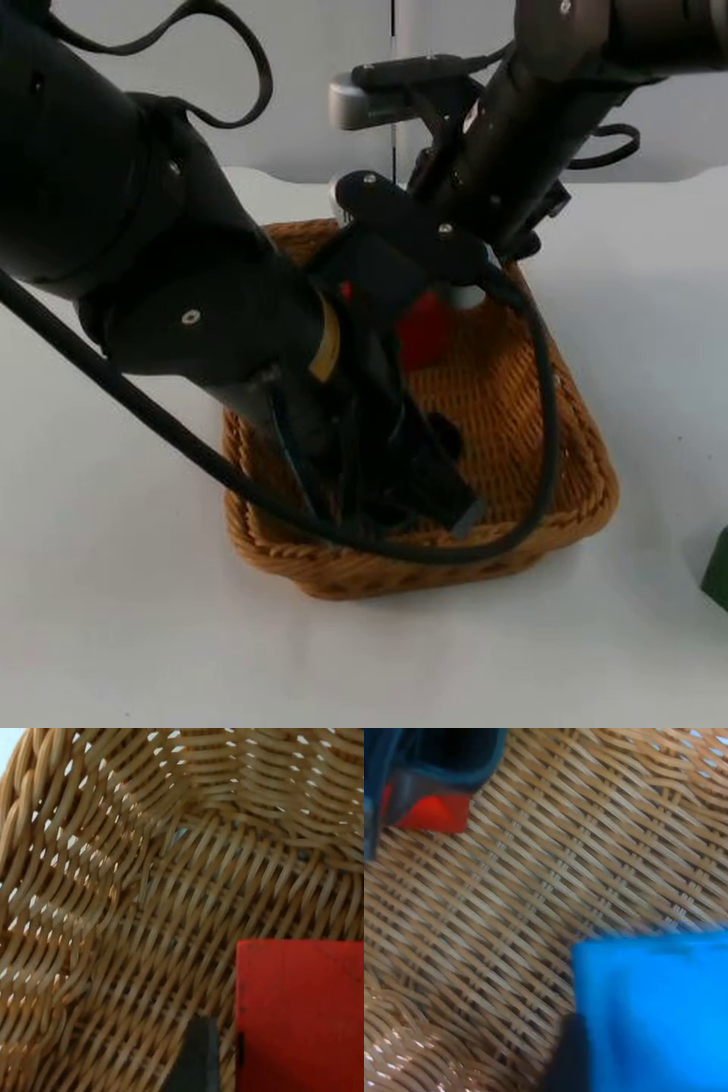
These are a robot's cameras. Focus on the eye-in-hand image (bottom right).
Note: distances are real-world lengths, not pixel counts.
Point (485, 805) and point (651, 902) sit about 7.9 centimeters from each other.
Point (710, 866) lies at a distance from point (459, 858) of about 9.9 centimeters.
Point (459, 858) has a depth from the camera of 19.3 centimeters.
